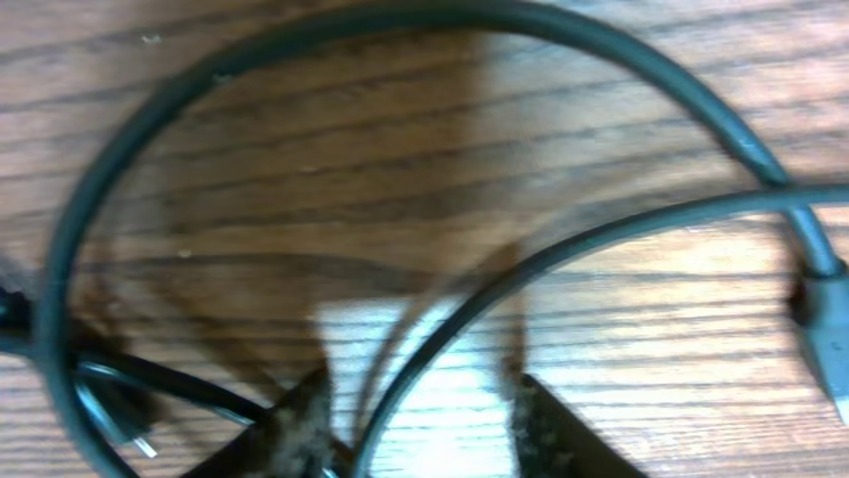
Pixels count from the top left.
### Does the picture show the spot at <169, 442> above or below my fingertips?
below

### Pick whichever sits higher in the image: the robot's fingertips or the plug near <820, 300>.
the plug near <820, 300>

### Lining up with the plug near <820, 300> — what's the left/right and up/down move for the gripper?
right 78mm and up 25mm

